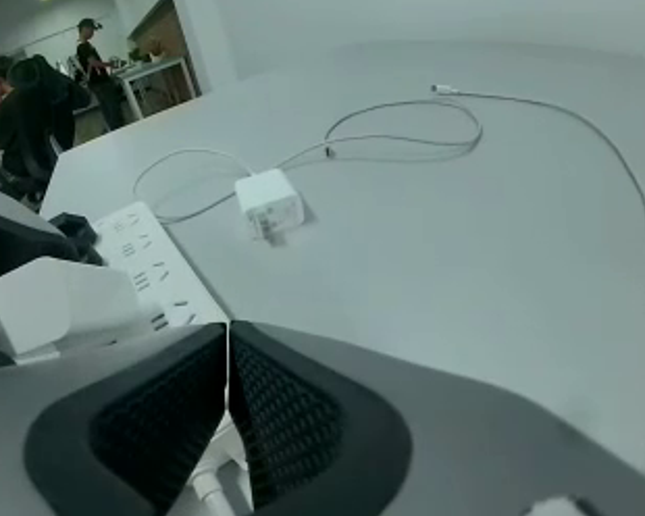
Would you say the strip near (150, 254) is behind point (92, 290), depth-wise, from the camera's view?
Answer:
Yes.
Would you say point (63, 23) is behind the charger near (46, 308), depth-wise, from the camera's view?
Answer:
Yes.
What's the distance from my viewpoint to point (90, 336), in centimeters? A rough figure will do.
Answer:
9 cm from the camera.
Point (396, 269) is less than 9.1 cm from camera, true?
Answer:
No.
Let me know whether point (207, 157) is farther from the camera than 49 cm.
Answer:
No.
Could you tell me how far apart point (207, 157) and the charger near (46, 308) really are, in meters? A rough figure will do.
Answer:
Roughly 0.35 m in a straight line.
